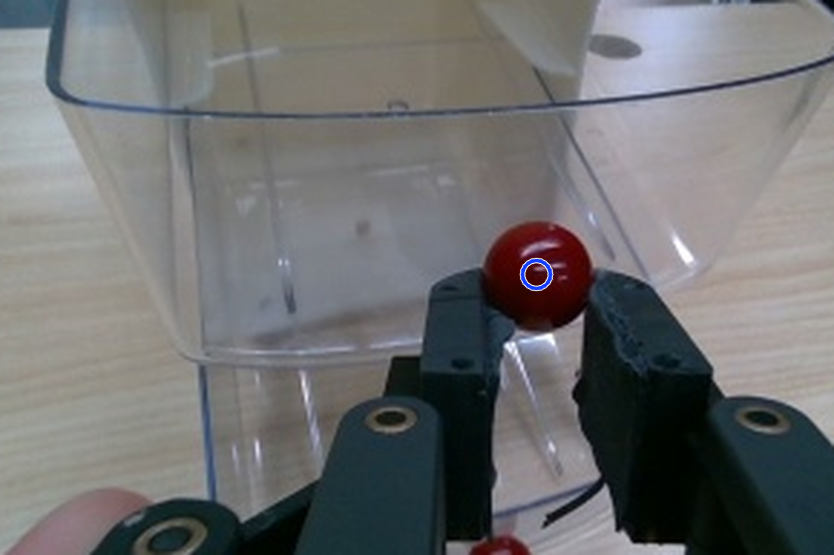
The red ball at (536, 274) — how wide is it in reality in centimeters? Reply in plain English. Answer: The true width of the red ball at (536, 274) is 1.9 cm.
